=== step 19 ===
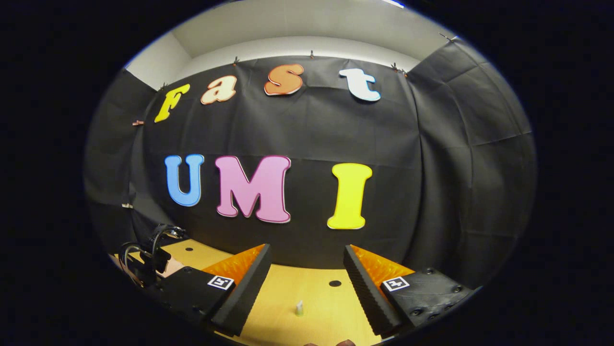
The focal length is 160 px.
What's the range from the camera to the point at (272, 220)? Approx. 61.2 cm
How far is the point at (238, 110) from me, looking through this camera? Approx. 61.9 cm
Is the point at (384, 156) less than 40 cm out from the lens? No
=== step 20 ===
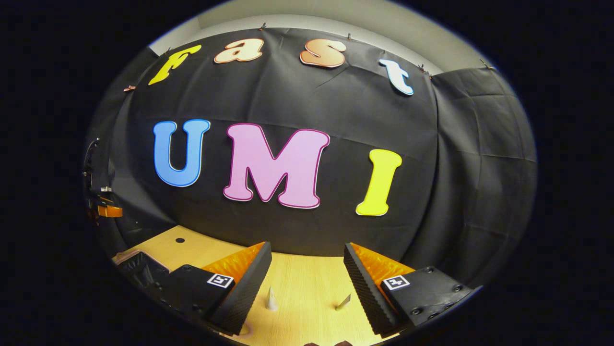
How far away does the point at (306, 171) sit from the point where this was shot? Approx. 52.1 cm
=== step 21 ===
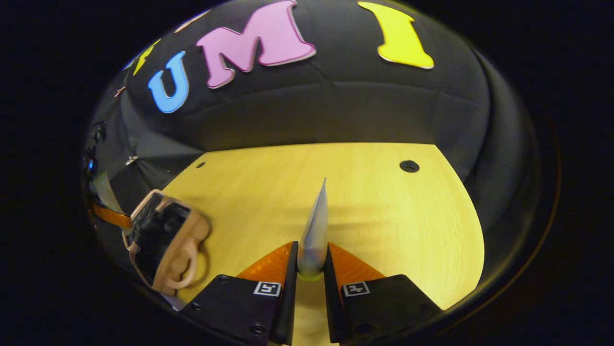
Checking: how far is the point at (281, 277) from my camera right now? Approx. 7.8 cm
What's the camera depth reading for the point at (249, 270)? Approx. 8.1 cm
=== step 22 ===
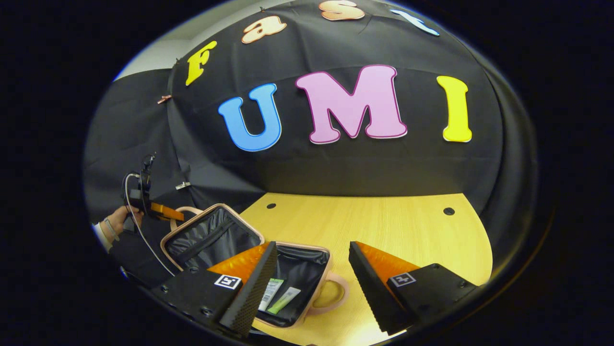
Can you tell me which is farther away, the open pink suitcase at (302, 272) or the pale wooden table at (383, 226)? The pale wooden table
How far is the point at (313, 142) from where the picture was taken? Approx. 58.4 cm
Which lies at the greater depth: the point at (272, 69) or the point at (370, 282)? The point at (272, 69)
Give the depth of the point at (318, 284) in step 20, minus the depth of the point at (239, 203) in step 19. -15.5 cm
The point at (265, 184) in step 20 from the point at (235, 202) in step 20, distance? Approx. 14.6 cm
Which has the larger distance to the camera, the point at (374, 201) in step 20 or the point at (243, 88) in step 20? The point at (374, 201) in step 20
